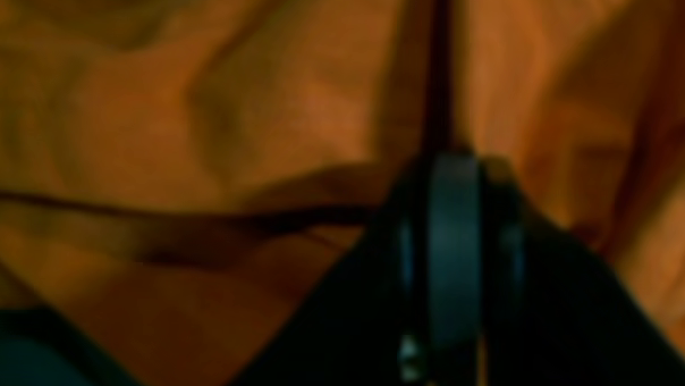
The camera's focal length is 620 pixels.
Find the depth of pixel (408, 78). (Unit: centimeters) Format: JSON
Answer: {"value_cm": 12}
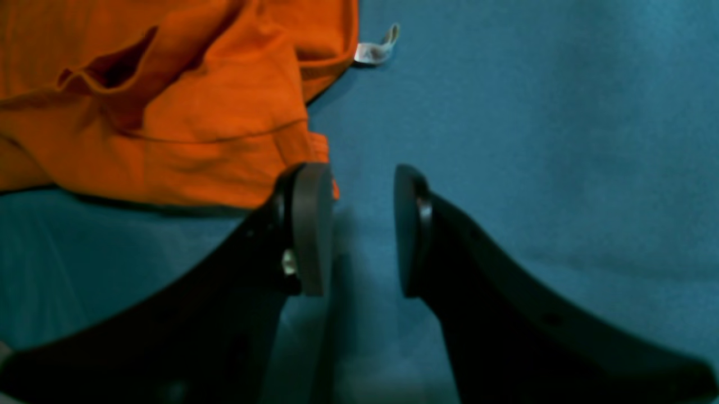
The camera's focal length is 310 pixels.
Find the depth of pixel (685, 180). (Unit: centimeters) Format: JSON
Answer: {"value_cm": 13}
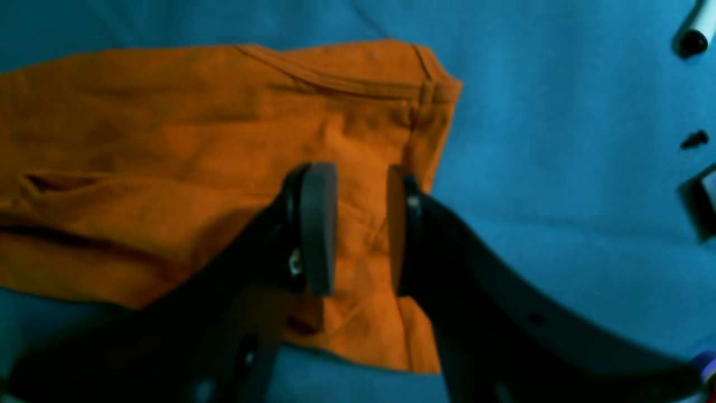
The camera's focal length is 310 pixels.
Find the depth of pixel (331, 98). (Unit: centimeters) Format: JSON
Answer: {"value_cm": 17}
